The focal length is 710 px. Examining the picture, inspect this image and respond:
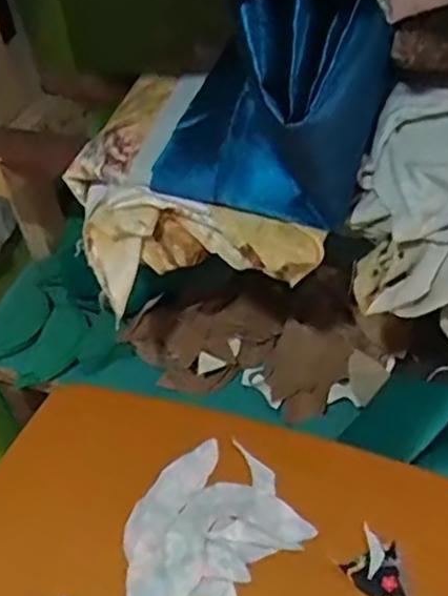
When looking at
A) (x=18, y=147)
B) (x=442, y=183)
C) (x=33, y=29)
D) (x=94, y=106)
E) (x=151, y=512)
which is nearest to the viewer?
(x=442, y=183)

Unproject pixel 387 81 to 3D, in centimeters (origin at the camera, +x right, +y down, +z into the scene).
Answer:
(13.9, -18.4, 60.7)

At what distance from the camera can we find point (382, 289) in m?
0.623

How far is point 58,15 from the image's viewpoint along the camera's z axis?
3.363ft

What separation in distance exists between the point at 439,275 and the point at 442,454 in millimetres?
259

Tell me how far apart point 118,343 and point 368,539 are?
414 mm

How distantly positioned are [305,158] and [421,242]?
0.128 meters

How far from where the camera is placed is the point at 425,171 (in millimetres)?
565

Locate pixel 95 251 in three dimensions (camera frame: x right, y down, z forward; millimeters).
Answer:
(-124, -44, 674)

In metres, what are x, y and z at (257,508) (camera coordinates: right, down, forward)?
(0.029, 0.184, 0.613)

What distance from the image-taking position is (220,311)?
0.871 m

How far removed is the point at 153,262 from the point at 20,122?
0.316 metres

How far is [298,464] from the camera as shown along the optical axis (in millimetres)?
653

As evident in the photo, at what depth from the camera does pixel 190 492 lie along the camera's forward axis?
25.09 inches

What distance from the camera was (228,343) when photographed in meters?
0.845

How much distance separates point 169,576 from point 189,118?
1.322 ft

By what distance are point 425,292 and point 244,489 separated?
23.5 cm

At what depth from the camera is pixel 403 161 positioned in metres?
0.582

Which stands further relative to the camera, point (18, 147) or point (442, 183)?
point (18, 147)

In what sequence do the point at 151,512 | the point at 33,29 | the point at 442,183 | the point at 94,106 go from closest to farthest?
the point at 442,183
the point at 151,512
the point at 94,106
the point at 33,29

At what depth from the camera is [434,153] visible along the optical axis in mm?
566

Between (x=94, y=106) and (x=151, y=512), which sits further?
(x=94, y=106)
